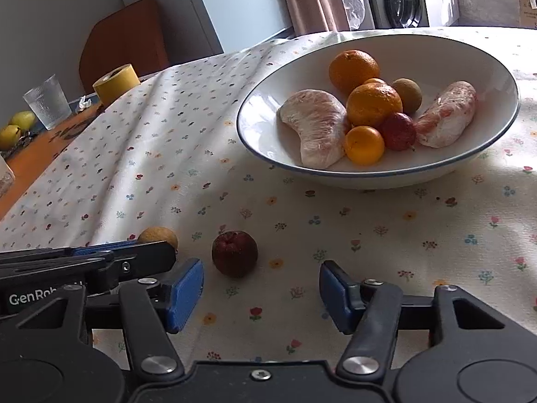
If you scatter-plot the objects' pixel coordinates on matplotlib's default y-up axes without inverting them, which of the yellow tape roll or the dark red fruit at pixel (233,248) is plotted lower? the yellow tape roll
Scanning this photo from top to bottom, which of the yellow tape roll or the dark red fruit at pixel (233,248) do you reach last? the dark red fruit
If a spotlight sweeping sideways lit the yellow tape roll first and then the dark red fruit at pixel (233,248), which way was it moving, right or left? right
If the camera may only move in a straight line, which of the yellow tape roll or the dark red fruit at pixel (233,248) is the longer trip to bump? the yellow tape roll
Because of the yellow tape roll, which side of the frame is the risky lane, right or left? left
